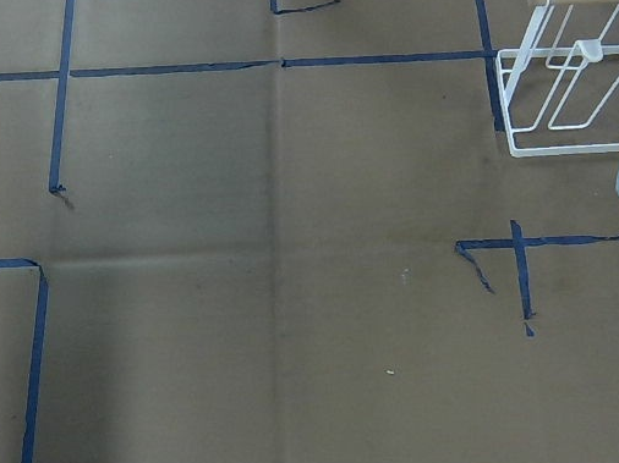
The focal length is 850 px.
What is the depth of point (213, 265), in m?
0.884
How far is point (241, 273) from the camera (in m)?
0.874
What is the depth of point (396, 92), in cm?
95.5
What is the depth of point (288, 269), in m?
0.875
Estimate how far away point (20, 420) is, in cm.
82.5
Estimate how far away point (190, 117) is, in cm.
95.6
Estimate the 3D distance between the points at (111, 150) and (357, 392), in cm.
38.0
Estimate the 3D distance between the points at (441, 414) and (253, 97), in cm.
40.8
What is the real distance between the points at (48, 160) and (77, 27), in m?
0.187
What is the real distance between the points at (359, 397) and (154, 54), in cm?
46.8
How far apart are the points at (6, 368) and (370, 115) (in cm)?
47.0
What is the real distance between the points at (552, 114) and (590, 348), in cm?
25.1
